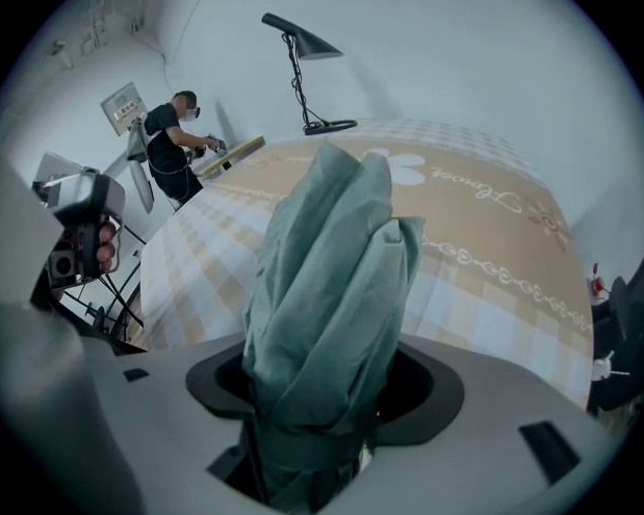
- Between pixel (x=436, y=126) and pixel (x=277, y=382), how far is it? Use cm. Roughly is fine.
- 72 cm
- Give an estimate of the distance between pixel (x=206, y=217) and pixel (x=305, y=324). Use cm. Roughly is fine.
- 39 cm
- How far is pixel (x=328, y=229) from me, looking through this camera? Use cm. Roughly is fine.
- 7 cm
- What's the straight distance from pixel (x=344, y=377) over to pixel (x=177, y=269)? Use cm. Roughly is fine.
- 33 cm
- From where this photo was taken, how far away is pixel (x=305, y=324)? Use cm. Roughly is fine.
- 7 cm
- In terms of distance from the camera, does pixel (x=436, y=126) exceed pixel (x=177, y=269)? (yes/no)
- Yes
- Between pixel (x=277, y=382) and pixel (x=206, y=217), which is further from where the shot was taken?
- Pixel (x=206, y=217)
- Please report the distance between the lens and pixel (x=344, y=377). Use cm. Roughly is fine.
- 6 cm
